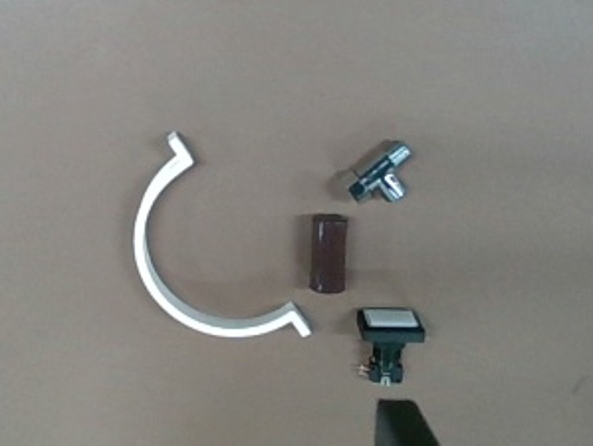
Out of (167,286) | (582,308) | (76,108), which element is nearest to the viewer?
(76,108)

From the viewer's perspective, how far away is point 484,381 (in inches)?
27.76

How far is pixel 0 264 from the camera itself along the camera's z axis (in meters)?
0.63

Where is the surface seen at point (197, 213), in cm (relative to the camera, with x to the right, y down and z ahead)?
(-8.4, -0.9, 64.1)

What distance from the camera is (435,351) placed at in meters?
0.69

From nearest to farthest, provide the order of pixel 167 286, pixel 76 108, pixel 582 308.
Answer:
pixel 76 108 → pixel 167 286 → pixel 582 308

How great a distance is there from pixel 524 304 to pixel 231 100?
0.30 meters

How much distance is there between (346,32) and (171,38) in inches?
5.54

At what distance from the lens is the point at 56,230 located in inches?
24.90

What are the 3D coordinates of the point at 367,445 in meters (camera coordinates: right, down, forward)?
(0.060, 0.194, 0.709)

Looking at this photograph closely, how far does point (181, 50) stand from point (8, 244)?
220mm

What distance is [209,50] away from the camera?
61.0cm

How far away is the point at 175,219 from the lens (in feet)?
2.10

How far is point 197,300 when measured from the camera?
660 mm

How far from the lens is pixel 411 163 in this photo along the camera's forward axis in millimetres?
651

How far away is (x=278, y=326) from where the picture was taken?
65.2 centimetres

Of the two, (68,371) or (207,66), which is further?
(68,371)

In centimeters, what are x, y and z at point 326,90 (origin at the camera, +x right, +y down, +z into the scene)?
(2.3, -10.9, 62.8)

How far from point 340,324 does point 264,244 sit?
96 millimetres

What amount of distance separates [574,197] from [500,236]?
2.68 inches

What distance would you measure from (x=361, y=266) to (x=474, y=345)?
0.12 meters

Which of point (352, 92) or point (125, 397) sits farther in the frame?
point (125, 397)
